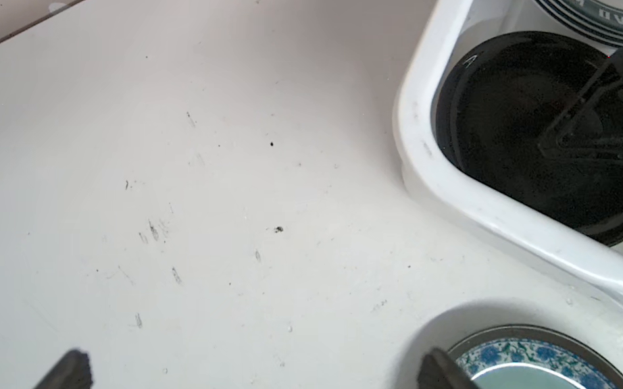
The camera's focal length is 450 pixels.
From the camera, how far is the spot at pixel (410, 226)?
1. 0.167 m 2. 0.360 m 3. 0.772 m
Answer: 2
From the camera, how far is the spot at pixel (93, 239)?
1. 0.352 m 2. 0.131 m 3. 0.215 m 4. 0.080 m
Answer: 1
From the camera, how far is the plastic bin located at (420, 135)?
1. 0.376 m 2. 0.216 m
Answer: 2
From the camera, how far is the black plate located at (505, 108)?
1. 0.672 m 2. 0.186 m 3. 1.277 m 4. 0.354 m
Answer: 4
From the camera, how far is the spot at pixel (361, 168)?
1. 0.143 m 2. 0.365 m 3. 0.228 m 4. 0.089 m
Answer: 2
